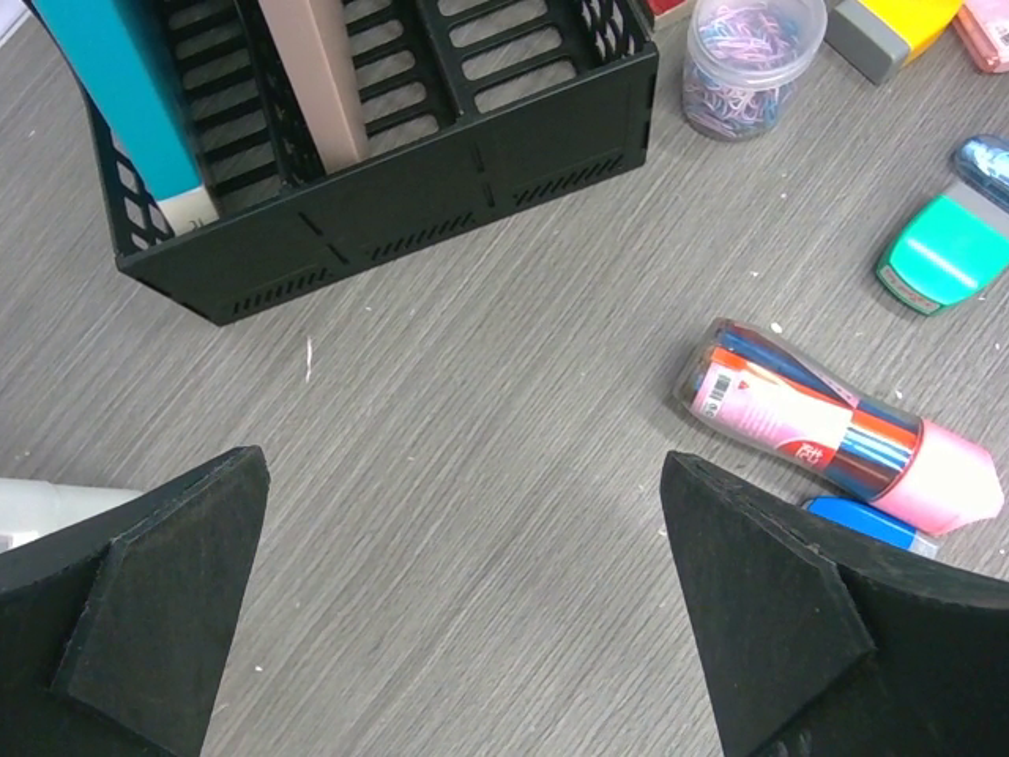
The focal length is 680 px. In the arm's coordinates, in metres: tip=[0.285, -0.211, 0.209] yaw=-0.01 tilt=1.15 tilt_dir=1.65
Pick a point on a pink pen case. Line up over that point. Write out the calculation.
Pink pen case: pixel (1000, 38)
Spot straight below the gripper: (539, 522)
Error right in the picture ≈ 0.235 m
Error up in the picture ≈ 0.228 m
Picture right, in the arm's axes = (cos(yaw), sin(yaw)) = (cos(-0.01), sin(-0.01)) = (1.000, -0.010)
Picture up, in the arm's axes = (-sin(yaw), cos(yaw)) = (0.010, 1.000)
Move = error right * picture right + error up * picture up = 0.235 * (1.000, -0.010) + 0.228 * (0.010, 1.000) = (0.237, 0.226) m
Target = tip + move = (0.285, -0.211) + (0.237, 0.226) = (0.522, 0.015) m
Distance to move = sqrt(0.237^2 + 0.226^2) = 0.327 m
Already lined up (within 0.02 m)? 0.327 >= 0.02, so no
